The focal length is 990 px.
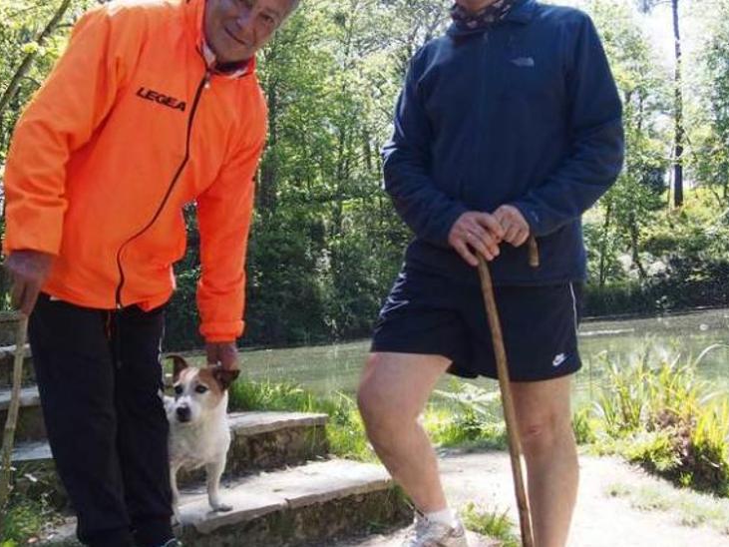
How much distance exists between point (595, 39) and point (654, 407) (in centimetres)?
382

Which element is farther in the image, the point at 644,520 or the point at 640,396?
the point at 640,396

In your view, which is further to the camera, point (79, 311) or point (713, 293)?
point (713, 293)

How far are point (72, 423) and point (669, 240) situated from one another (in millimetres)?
33587

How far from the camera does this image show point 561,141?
2.65 metres

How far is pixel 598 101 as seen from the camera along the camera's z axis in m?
2.58

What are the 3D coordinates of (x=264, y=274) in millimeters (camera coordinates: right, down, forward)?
(-2711, 41, 26731)

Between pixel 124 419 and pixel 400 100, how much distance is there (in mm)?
1232

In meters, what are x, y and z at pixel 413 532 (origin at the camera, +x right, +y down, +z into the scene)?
(0.13, 0.69, 2.65)

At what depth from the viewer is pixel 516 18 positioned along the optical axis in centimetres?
266

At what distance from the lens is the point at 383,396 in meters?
2.50

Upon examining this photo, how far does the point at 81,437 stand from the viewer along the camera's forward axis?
2447 mm

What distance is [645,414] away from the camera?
19.9 feet

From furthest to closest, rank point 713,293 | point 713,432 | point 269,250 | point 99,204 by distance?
point 713,293
point 269,250
point 713,432
point 99,204

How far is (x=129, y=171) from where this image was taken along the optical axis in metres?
2.41

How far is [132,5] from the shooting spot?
95.9 inches

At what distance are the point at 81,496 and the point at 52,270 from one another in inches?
23.1

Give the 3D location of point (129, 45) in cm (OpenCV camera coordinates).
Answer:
(-57, -55, 238)

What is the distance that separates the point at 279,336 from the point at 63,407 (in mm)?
22849

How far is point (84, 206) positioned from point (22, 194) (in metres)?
0.18

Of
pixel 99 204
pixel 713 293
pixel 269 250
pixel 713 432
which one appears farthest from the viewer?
pixel 713 293

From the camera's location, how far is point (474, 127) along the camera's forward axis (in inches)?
103

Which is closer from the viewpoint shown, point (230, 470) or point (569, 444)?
point (569, 444)
